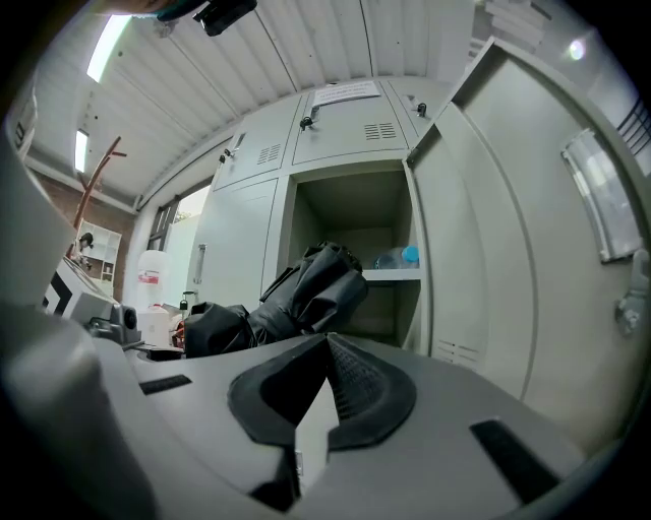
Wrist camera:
(1) Compute the depth of pixel x=404, y=358 in camera coordinates. (in mm) No need to be exact. Tell me briefly.
Solution: About 69 mm.
(2) I'm wondering how far pixel x=238, y=289 is from pixel x=282, y=349. (in mm) No need to be exact. Tell me briefly.
Solution: roughly 253 mm
(3) I'm wondering how far pixel x=216, y=141 is from pixel x=460, y=277. (in mm) No need to be exact. Tell me briefly.
Solution: Roughly 2346 mm in a straight line.
(4) Estimate the true distance between pixel x=404, y=358 and pixel x=437, y=280. (in mm) No need to be exact. Tell me briefly.
Solution: About 170 mm apart.
(5) How far off is pixel x=238, y=289 from whoever took this picture? (in mm) No need to be exact. Tell me briefly.
Solution: Maybe 284 mm.
(6) Estimate how far from the lens pixel x=282, y=349 is. (in mm) No need to be exact. Answer in a sentence.
Solution: Its depth is about 82 mm.
(7) pixel x=216, y=141 or pixel x=437, y=280 nearer to camera
Tell me briefly.
Solution: Looks like pixel x=437, y=280.
(8) Is the separation between pixel x=403, y=317 and the camera under 200 mm?
Solution: no
